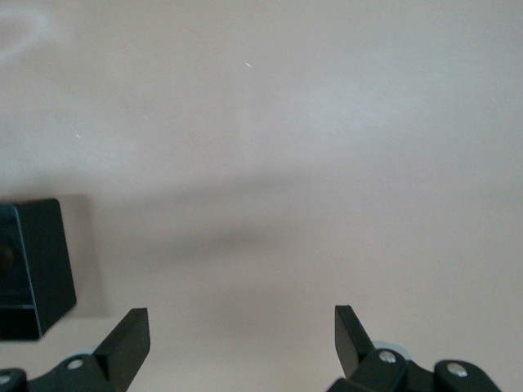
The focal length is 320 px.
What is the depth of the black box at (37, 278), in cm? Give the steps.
True span ≈ 23.2 cm
Opposite edges: (37, 201), (37, 338)
Span in the image = 338 - 201 = 137 px
Distance from the camera = focal length · true span / span in the image = 320 · 23.2 / 137 = 54.2 cm
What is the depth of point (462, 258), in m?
0.53
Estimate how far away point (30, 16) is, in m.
0.54
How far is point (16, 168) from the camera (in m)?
0.60
